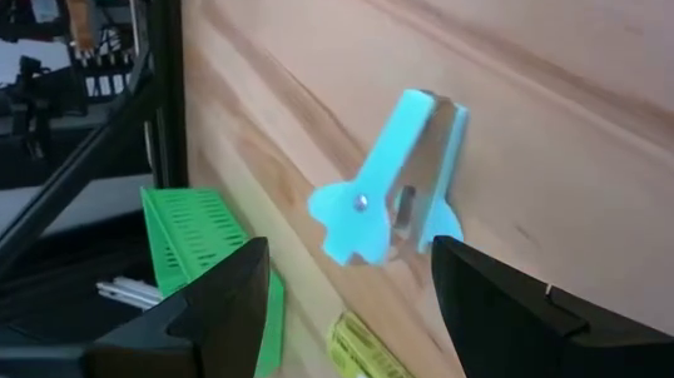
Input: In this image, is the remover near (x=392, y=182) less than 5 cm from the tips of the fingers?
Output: Yes
